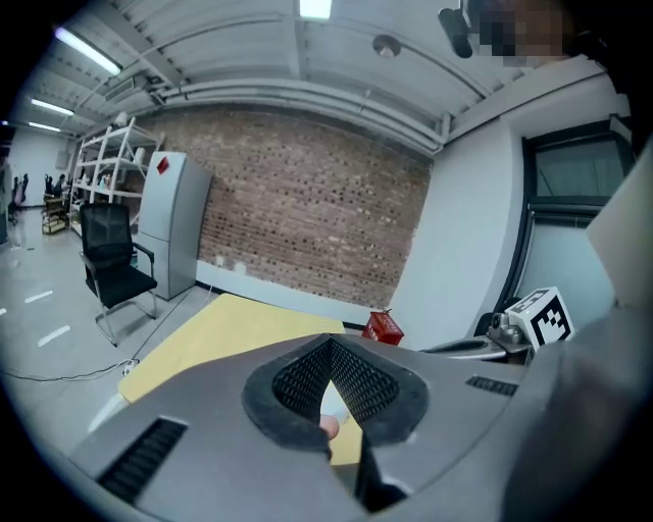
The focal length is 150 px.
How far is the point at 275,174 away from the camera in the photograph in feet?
5.053

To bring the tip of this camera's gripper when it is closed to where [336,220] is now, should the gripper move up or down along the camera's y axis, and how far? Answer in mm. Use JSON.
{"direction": "up", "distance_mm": 481}

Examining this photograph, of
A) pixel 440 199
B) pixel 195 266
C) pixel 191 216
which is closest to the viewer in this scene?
pixel 191 216

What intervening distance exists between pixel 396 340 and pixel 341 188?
160.1cm

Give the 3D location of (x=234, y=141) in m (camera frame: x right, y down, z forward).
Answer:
(-1.111, -1.407, 1.402)

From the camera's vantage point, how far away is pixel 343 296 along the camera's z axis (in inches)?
73.82

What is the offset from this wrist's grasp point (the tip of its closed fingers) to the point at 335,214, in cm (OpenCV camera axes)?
(8.0, -54.8, 157.1)

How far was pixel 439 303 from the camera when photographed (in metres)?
1.182

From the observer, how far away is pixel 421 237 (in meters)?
1.666

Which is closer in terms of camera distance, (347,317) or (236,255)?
(236,255)

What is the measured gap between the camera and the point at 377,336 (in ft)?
3.824

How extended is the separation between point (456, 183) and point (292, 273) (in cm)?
207.3

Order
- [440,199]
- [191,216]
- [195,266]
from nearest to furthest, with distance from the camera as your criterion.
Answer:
1. [191,216]
2. [440,199]
3. [195,266]

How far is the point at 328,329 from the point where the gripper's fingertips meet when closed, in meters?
0.579

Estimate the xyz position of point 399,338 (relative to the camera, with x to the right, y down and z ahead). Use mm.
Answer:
(588, 658, 1105)

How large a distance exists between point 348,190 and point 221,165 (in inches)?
60.47

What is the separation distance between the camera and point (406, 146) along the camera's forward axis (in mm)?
1568

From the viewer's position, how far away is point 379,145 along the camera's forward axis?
5.093 feet

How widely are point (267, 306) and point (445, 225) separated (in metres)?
1.706

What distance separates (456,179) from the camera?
1.221 meters

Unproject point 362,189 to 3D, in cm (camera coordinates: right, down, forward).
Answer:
(40.4, -79.7, 164.6)

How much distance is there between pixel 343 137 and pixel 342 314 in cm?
218.3

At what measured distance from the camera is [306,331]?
1.891 ft

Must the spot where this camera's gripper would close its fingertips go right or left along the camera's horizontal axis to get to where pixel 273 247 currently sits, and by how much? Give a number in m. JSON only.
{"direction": "left", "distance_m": 0.615}

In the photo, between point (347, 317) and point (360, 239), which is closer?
point (360, 239)

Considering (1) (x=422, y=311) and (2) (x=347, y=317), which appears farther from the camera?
(2) (x=347, y=317)

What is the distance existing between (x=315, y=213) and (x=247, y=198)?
803mm
